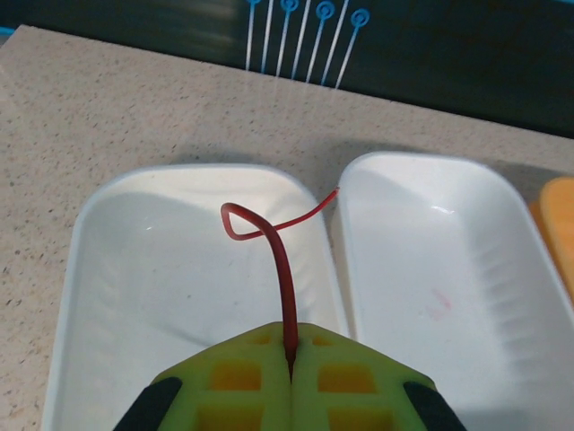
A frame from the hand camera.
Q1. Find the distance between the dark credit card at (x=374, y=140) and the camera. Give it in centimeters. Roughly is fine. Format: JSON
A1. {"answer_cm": null}

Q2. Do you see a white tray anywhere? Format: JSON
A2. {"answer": true}

